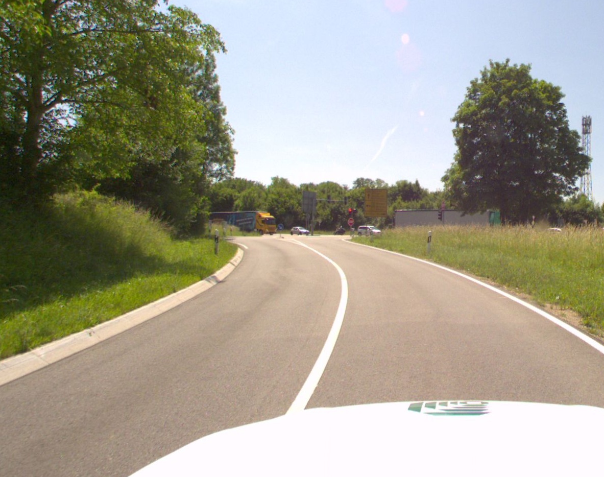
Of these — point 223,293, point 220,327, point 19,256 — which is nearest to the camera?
point 220,327

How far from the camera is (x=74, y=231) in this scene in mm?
16654

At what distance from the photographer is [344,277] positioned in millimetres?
13051

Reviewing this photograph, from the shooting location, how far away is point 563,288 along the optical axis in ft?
28.6

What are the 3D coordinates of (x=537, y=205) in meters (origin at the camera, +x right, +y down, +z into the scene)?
(18.24, -2.46, 35.27)

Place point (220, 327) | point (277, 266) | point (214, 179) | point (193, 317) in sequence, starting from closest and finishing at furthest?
point (220, 327) → point (193, 317) → point (277, 266) → point (214, 179)

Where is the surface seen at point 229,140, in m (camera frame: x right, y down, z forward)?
(-5.93, -8.80, 48.10)

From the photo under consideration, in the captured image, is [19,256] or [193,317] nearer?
[193,317]

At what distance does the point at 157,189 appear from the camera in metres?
31.7

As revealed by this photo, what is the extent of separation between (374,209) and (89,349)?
124 ft

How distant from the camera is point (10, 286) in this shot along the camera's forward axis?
38.5 ft

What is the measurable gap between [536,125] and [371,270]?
88.2ft

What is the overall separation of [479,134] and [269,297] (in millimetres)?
31550

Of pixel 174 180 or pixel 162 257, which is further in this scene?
pixel 174 180

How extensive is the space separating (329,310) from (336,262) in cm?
914

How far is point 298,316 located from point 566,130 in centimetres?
3747

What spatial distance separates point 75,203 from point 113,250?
5.60 m

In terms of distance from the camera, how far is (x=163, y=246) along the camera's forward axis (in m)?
23.9

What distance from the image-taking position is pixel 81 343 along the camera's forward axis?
7.40 metres

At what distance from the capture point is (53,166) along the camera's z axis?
1628cm

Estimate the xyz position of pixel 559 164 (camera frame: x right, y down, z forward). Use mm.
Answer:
(21027, -5958, 36663)

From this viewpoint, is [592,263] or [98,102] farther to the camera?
[98,102]

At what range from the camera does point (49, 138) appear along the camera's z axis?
16856 mm
